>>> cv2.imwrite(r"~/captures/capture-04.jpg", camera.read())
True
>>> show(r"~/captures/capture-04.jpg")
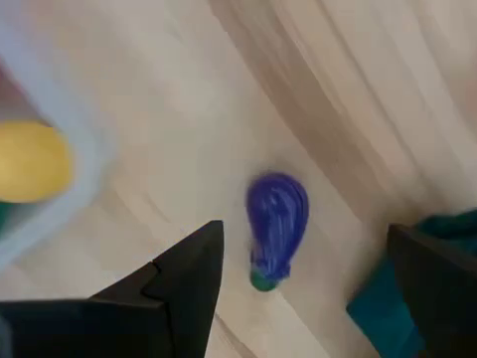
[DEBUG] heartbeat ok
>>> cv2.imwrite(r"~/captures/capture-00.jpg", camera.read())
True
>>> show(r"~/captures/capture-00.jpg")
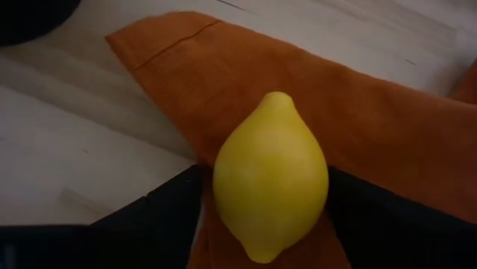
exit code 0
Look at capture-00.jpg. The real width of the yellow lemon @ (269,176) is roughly 4.5 cm.
